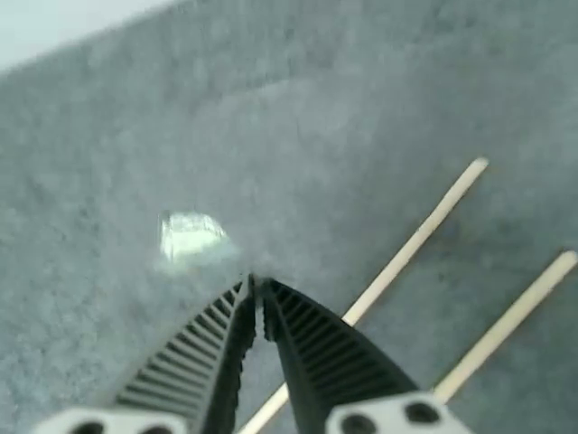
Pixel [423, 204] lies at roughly 0.183 meters from the camera.
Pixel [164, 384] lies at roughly 0.085 meters from the camera.
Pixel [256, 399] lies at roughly 0.181 meters from the camera.
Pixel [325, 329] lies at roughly 0.104 meters from the camera.
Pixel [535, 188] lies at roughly 0.171 meters from the camera.
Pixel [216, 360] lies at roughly 0.091 meters from the camera.
